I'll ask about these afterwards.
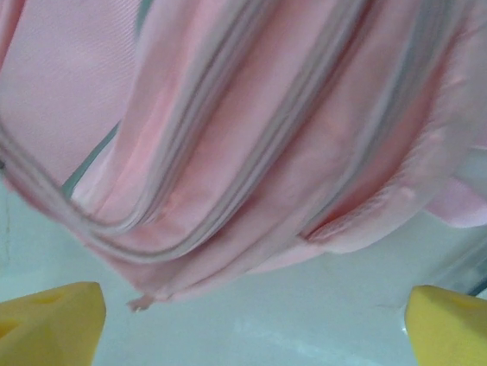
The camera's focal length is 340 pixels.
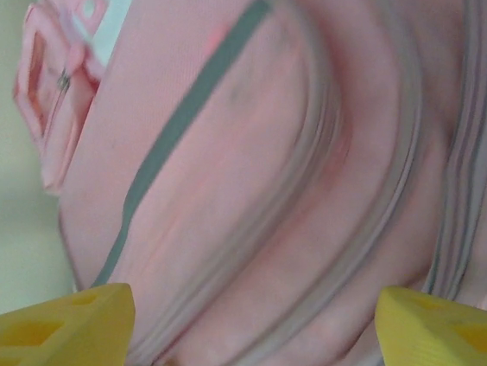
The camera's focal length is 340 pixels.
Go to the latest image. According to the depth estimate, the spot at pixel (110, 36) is 22 centimeters from the camera.
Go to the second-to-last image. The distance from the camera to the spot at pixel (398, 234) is 20 centimeters.
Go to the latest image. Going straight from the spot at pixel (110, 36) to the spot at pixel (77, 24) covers 4 centimeters.
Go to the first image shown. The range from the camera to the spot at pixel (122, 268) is 20 centimeters.
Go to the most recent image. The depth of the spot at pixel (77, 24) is 25 centimeters.
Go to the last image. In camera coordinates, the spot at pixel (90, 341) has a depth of 7 centimeters.
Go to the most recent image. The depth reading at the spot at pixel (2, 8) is 59 centimeters.
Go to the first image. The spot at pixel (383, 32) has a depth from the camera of 14 centimeters.
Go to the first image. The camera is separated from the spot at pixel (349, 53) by 14 centimeters.
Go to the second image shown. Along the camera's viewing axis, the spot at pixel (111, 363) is 8 centimeters out.
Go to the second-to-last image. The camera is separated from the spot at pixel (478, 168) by 18 centimeters.
